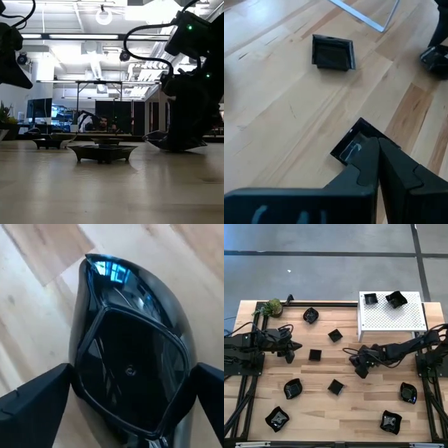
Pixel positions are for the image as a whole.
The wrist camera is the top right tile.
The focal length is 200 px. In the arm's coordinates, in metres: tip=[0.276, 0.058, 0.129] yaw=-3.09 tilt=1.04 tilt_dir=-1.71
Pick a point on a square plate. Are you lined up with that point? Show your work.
Square plate: at (355, 140)
Going straight down, the gripper lands at: (335, 204)
Error right in the image ≈ 0.016 m
Error up in the image ≈ 0.070 m
Image right, in the arm's axes = (cos(yaw), sin(yaw)) = (cos(-3.09), sin(-3.09)) = (-0.999, -0.052)
Image up, in the arm's axes = (-sin(yaw), cos(yaw)) = (0.052, -0.999)
Move = error right · image right + error up · image up = 0.016 · (-0.999, -0.052) + 0.070 · (0.052, -0.999) = (-0.012, -0.071) m
Target = tip + move = (0.276, 0.058) + (-0.012, -0.071) = (0.264, -0.013) m
Length of the move = √((-0.012)² + (-0.071)²) = 0.072 m
Lined up (within 0.02 m)? 0.072 ≥ 0.02, so no
